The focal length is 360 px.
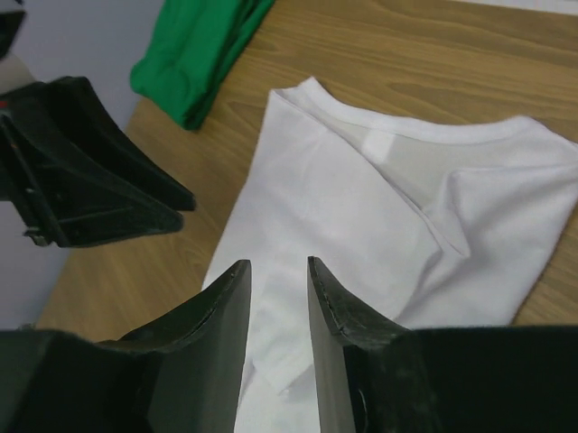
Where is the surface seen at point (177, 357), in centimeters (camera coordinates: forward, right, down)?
(5.6, -1.8, 2.2)

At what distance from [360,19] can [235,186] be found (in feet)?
0.622

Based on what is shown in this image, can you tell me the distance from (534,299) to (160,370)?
0.205m

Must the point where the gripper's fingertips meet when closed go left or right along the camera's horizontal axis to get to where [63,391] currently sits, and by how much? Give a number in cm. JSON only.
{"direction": "left", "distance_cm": 1.7}

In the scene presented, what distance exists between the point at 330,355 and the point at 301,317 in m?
0.214

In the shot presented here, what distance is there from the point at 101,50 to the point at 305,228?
18.06 inches

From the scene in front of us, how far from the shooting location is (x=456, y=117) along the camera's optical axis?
23.7 centimetres

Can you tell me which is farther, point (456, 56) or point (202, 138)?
point (202, 138)

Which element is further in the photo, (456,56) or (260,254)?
(260,254)

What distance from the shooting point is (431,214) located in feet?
0.758

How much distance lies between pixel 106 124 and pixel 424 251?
9.25 inches

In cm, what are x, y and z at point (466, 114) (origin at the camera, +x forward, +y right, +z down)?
(23.3, 11.6, -6.9)

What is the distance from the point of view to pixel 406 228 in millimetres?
240

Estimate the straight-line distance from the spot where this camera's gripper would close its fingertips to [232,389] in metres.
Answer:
0.057

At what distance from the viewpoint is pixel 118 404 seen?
44 mm

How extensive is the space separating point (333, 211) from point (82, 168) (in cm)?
17.5

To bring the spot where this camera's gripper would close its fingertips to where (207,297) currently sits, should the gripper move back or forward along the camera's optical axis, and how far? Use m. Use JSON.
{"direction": "back", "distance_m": 0.049}

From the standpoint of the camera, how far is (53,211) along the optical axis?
0.228m

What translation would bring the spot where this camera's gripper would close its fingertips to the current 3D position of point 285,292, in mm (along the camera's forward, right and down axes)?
(142, 1, 41)

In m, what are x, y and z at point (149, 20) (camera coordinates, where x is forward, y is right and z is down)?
(0.546, -0.219, -0.308)

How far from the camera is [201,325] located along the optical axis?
80 millimetres

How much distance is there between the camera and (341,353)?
5.1cm

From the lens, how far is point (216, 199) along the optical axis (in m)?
0.376

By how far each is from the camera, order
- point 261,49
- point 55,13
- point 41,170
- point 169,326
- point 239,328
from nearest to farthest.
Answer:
point 169,326 < point 239,328 < point 41,170 < point 261,49 < point 55,13

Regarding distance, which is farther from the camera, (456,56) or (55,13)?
(55,13)

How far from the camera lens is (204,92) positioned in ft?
1.328

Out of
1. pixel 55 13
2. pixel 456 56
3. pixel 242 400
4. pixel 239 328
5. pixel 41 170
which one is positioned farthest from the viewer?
pixel 55 13
